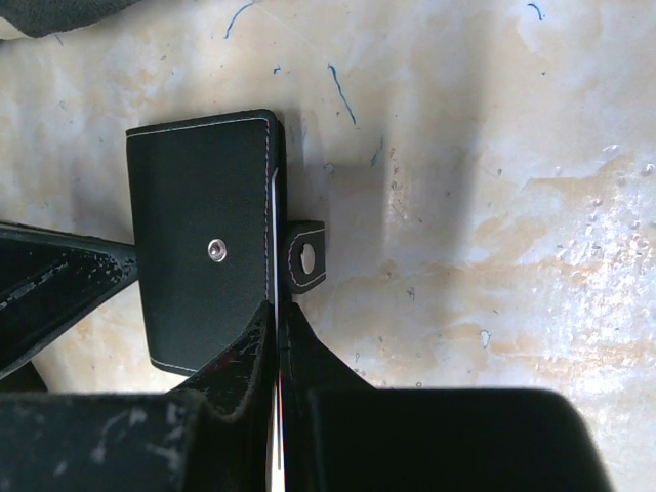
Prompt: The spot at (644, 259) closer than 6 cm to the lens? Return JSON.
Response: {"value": false}

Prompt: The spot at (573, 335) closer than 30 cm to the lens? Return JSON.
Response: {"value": true}

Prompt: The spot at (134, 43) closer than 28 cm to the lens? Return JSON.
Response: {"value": true}

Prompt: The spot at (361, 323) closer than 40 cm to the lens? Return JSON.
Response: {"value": true}

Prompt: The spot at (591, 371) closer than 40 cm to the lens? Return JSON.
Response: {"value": true}

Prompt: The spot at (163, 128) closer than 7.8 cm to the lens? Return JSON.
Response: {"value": false}

